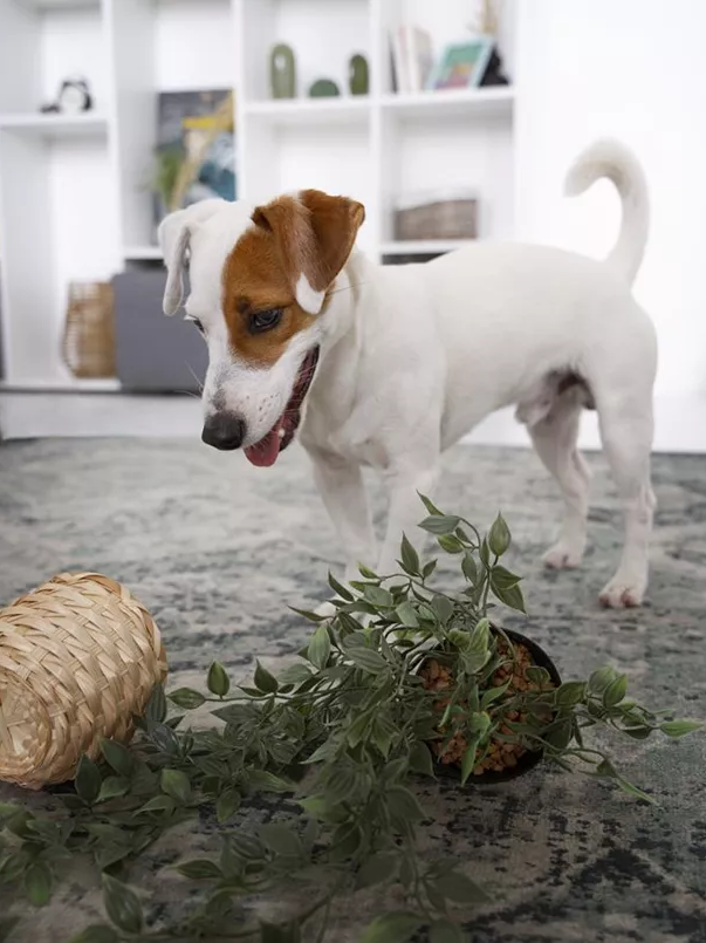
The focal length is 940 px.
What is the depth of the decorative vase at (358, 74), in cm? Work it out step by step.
Edge pixels: (359, 53), (358, 96)
Physical size ≈ 17.6 cm
Apparent size = √((359 - 358)² + (96 - 53)²) = 43 px
Depth = focal length × physical size / apparent size = 940 × 17.6 / 43 = 384.7 cm
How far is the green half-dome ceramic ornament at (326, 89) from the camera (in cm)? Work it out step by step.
Edge pixels: (307, 91), (340, 90)
Physical size ≈ 13.4 cm
Apparent size = √((340 - 307)² + (91 - 90)²) = 33 px
Depth = focal length × physical size / apparent size = 940 × 13.4 / 33 = 381.7 cm
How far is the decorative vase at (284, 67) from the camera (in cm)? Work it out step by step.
Edge pixels: (282, 43), (283, 99)
Physical size ≈ 23.3 cm
Apparent size = √((283 - 282)² + (99 - 43)²) = 56 px
Depth = focal length × physical size / apparent size = 940 × 23.3 / 56 = 391.1 cm
